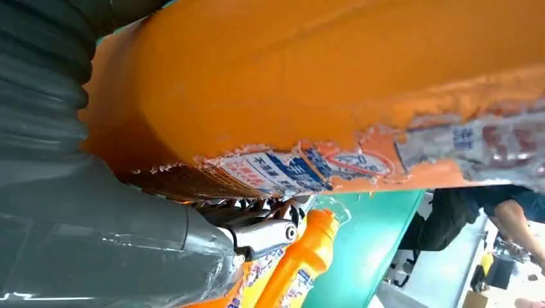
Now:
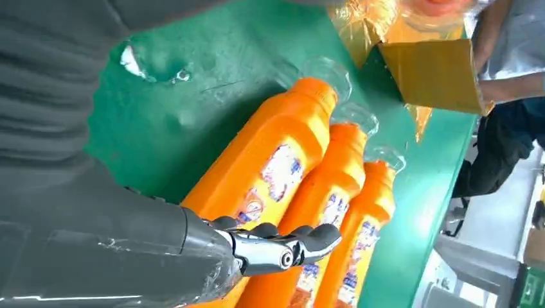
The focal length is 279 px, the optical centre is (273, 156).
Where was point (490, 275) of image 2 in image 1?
out of view
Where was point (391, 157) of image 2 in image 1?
[338, 209]
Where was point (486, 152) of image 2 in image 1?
[438, 211]
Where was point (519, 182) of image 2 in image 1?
[464, 244]
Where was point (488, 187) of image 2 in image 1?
[437, 244]
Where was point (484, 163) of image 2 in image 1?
[435, 221]
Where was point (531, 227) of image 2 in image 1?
[469, 289]
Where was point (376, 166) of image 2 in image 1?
[322, 215]
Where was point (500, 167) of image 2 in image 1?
[449, 227]
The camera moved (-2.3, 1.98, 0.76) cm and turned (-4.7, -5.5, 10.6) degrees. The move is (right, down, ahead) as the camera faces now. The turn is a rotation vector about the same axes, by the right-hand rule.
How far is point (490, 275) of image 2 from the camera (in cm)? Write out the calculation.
Same point in image 1: out of view, so can't triangulate
Depth ~ 173.7 cm
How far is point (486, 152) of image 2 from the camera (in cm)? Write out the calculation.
Same point in image 1: (438, 211)
Lens distortion: small
With the camera's turn undone = (438, 211) rotated by (4.7, 5.5, -10.6) degrees = (480, 155)
Parallax in x = 480 - 486 = -6 px, too small to triangulate
Depth ~ 153.3 cm
